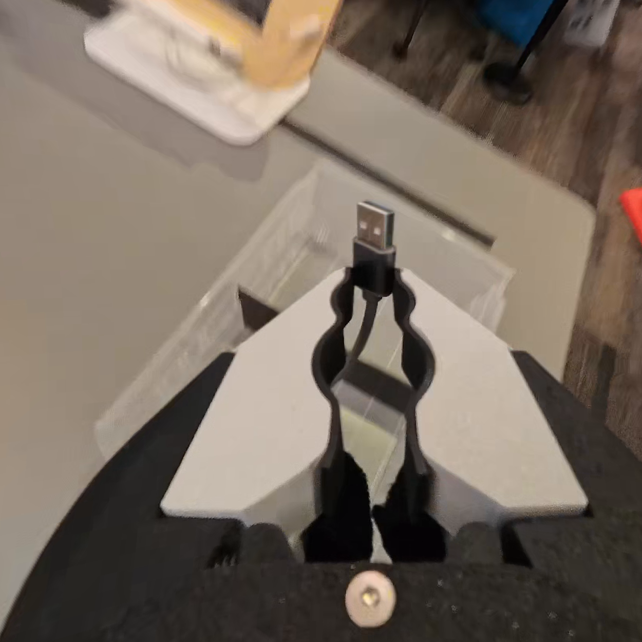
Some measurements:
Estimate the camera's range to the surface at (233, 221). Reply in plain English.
It's about 18.1 inches away.
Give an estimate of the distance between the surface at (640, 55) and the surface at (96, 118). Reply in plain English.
The distance is about 114.1 inches.
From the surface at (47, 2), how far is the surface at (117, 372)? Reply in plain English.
I'd say 18.4 inches.
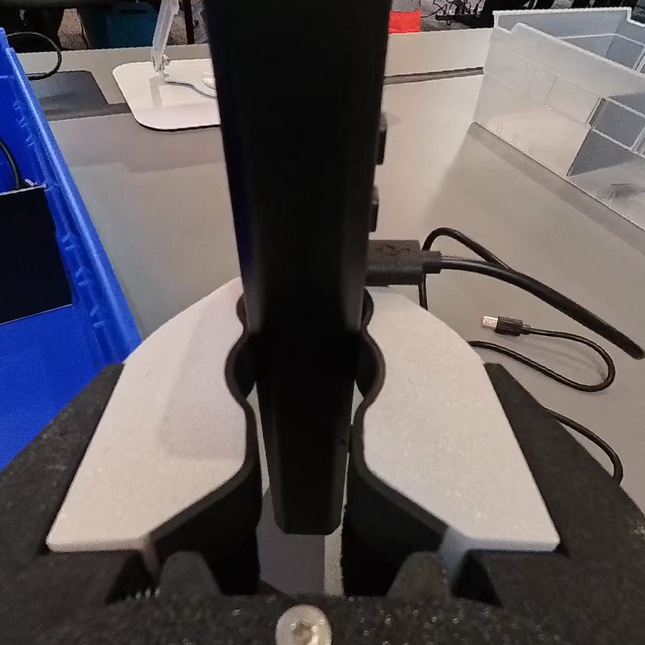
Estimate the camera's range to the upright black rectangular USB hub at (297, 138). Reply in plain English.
It's about 2.6 inches away.
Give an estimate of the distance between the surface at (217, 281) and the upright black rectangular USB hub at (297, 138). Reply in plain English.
The distance is about 9.2 inches.
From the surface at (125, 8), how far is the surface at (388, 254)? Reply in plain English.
I'd say 91.6 inches.
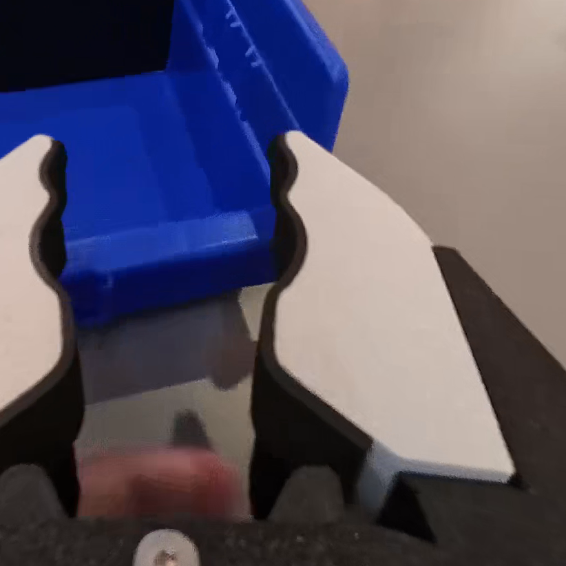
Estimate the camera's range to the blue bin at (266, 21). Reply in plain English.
It's about 6.7 inches away.
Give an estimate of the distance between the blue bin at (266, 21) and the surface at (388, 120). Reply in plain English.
The distance is about 5.1 inches.
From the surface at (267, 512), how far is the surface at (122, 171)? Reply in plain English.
I'd say 5.7 inches.
